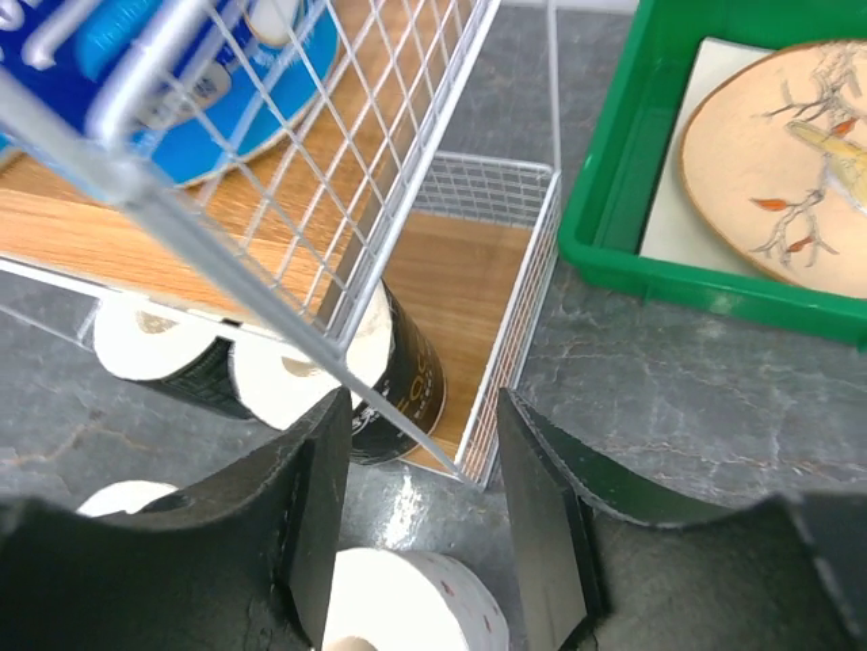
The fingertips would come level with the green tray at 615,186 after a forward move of 0.264 metres.
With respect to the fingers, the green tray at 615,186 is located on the right.
